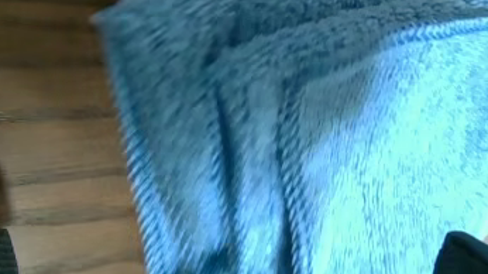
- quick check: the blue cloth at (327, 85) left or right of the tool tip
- From the hand's current position, the blue cloth at (327, 85) is to the right.
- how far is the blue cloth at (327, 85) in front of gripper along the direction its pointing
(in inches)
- The along-axis distance from the fingertips to the blue cloth at (327, 85) works out to 1.3 in.
